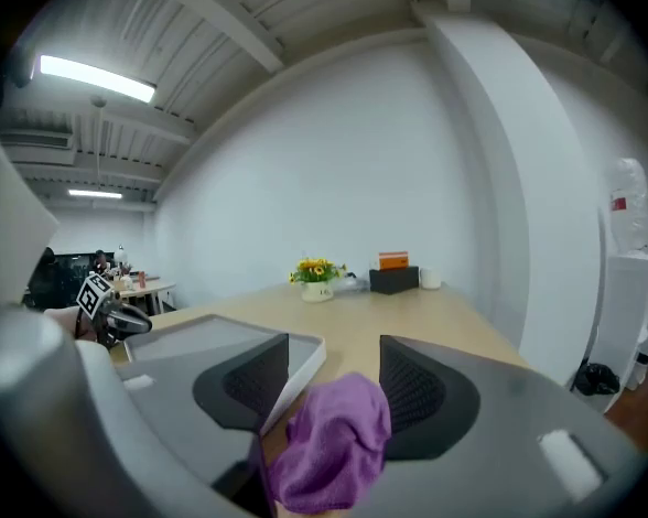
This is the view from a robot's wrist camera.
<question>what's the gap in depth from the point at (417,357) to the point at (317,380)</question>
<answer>142 mm.</answer>
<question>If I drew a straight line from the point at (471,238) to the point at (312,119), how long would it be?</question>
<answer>1285 mm.</answer>
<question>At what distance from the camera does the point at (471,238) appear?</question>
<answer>626 mm.</answer>
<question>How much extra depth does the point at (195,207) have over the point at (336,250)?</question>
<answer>899 mm.</answer>
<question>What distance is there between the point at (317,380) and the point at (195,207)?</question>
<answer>2540 mm.</answer>
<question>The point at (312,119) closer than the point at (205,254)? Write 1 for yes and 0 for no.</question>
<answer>1</answer>
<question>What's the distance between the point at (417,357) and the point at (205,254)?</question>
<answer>2252 mm.</answer>
